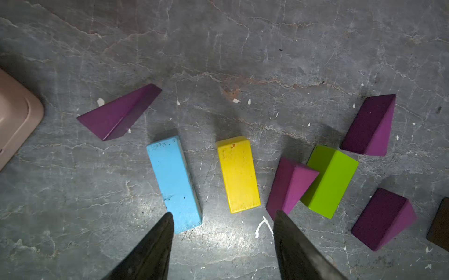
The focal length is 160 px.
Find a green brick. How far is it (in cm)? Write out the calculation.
Location: (330, 181)
Endpoints: (310, 209), (339, 150)
Span in pixels = sqrt((339 - 310)^2 + (209 - 150)^2) = 66 px
Actual span ≈ 5.9 cm
Distance = focal length * actual span / span in pixels = 160 * 5.9 / 66 = 14.3 cm
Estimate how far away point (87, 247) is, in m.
0.157
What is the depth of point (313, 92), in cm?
17.1
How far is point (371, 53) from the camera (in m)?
0.175
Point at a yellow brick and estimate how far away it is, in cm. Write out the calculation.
Location: (238, 174)
Endpoints: (223, 177), (255, 171)
Span in pixels = sqrt((255 - 223)^2 + (177 - 171)^2) = 33 px
Actual span ≈ 2.9 cm
Distance = focal length * actual span / span in pixels = 160 * 2.9 / 33 = 14.1 cm
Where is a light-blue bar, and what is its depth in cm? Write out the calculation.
Location: (173, 181)
Endpoints: (161, 140), (191, 228)
Span in pixels = sqrt((191 - 161)^2 + (228 - 140)^2) = 93 px
Actual span ≈ 8.6 cm
Distance = focal length * actual span / span in pixels = 160 * 8.6 / 93 = 14.8 cm
